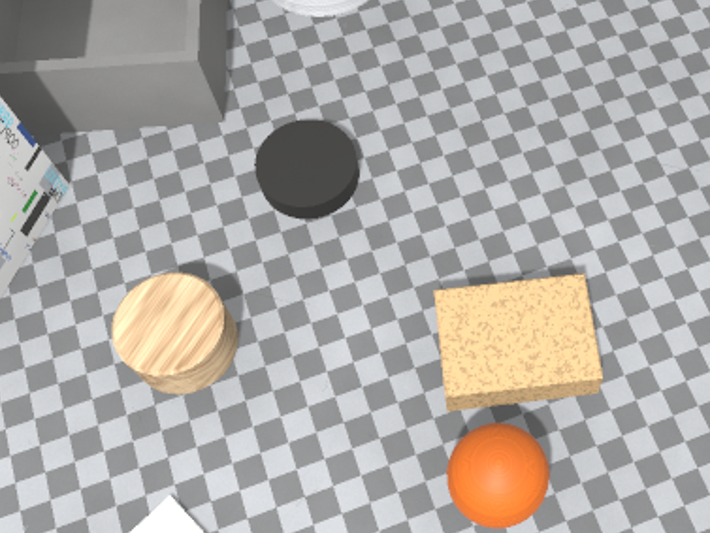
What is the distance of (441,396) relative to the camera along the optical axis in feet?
1.369

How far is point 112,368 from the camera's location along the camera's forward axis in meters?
0.440

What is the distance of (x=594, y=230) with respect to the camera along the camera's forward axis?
44.0 centimetres

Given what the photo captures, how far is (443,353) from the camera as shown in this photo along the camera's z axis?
1.317 feet

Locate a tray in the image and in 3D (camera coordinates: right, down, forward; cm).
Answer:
(98,14), at (-12.5, -12.6, 51.6)

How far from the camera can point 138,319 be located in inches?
16.44

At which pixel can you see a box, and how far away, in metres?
(516, 341), 0.399 metres

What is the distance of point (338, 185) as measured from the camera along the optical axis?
0.450m

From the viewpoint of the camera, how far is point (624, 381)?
41.0 cm
